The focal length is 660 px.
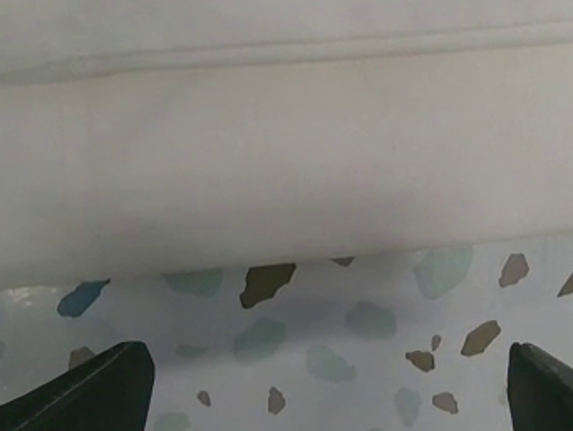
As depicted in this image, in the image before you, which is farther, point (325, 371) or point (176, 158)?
point (325, 371)

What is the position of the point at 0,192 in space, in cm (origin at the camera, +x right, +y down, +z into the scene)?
(-6.6, -0.5, 16.1)

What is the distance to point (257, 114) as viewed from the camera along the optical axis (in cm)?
16.3

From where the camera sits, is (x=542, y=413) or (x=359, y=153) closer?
(x=542, y=413)

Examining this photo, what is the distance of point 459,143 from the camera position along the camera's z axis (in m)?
0.17

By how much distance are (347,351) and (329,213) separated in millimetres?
41

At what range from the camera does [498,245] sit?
7.15 inches

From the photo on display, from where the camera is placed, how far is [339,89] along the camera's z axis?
0.539 ft

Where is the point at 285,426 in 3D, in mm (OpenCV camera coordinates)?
(0, 61, 188)

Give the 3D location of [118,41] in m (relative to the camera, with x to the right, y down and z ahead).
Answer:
(-0.038, -0.039, 0.155)

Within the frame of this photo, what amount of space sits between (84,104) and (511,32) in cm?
10.7

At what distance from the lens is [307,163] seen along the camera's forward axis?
0.17 metres

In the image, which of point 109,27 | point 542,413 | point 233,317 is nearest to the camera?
point 542,413

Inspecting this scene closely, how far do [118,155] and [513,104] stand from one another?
10.2 centimetres

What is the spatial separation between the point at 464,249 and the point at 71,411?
0.11m

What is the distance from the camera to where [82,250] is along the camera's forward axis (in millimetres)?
167

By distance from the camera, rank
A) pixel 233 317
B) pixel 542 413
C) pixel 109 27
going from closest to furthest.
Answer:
pixel 542 413
pixel 109 27
pixel 233 317

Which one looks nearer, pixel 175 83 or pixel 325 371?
pixel 175 83

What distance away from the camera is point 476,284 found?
18.4 cm

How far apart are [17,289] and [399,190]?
99 millimetres

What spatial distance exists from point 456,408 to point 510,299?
3.8cm

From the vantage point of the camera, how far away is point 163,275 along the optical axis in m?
0.17

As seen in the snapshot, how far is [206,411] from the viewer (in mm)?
183
